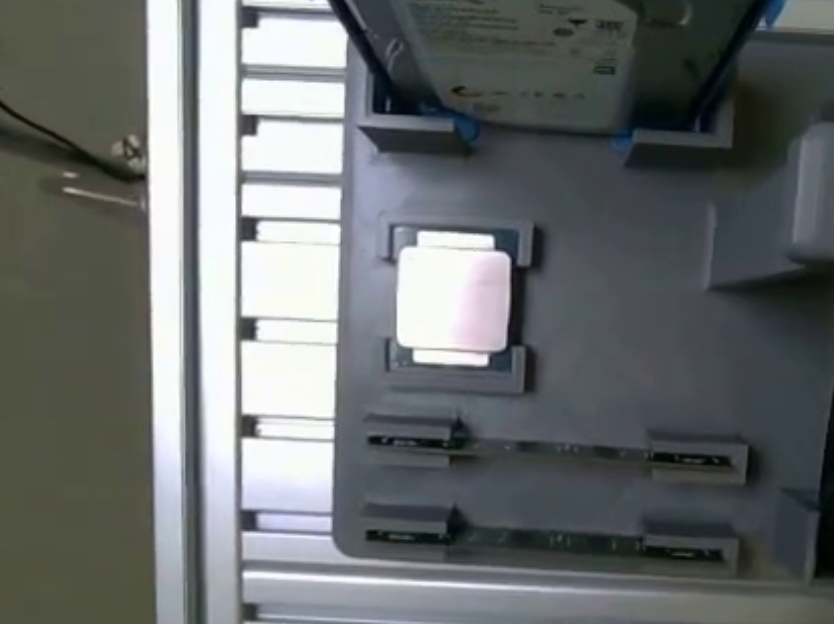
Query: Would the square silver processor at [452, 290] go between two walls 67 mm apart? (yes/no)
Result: Yes.
